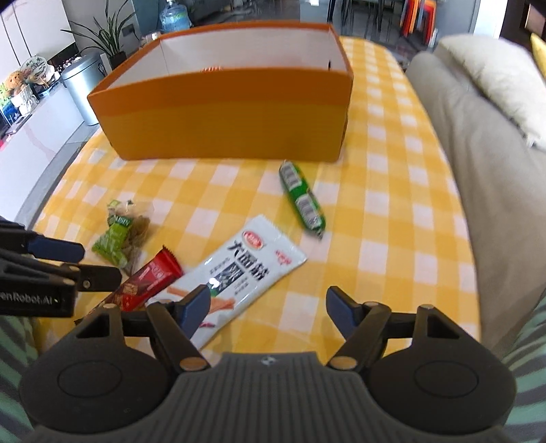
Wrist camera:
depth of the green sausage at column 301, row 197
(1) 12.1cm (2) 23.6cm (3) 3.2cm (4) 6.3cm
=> (2) 23.6cm
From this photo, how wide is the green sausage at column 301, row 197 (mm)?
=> 22mm
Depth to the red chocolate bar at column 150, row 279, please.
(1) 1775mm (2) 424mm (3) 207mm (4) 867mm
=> (3) 207mm
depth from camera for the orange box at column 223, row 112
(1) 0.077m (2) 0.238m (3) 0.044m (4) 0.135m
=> (2) 0.238m
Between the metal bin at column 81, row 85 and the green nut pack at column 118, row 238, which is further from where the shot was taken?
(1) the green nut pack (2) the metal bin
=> (2) the metal bin
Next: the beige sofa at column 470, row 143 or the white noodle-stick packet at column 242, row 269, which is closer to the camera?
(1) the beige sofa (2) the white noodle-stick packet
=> (2) the white noodle-stick packet
